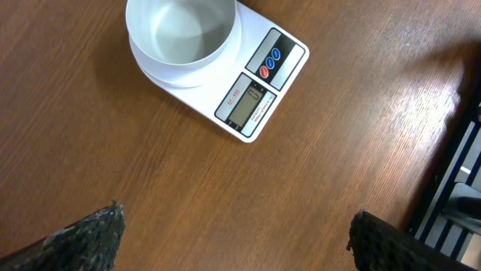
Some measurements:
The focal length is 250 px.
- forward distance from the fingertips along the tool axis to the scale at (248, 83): 24.3 cm
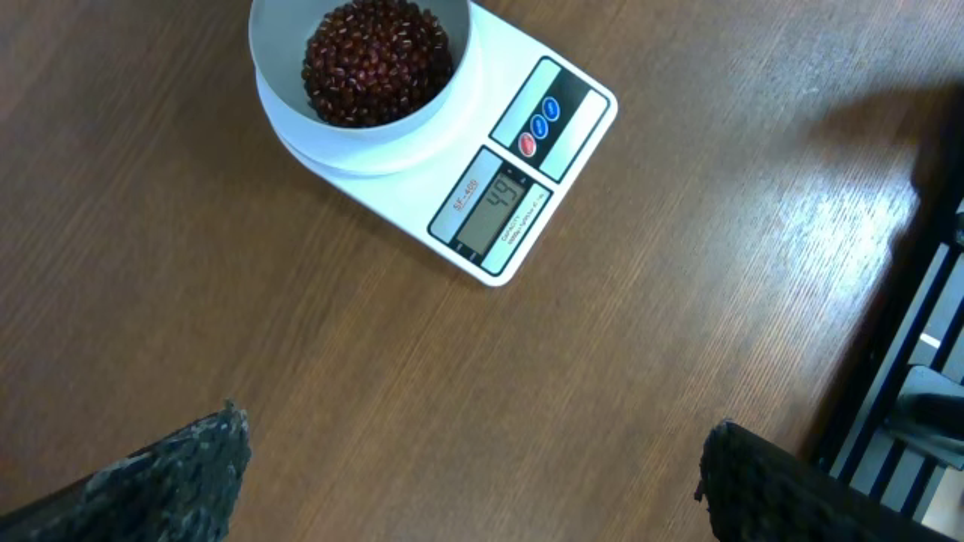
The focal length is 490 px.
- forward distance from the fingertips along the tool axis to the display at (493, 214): 22.8 cm
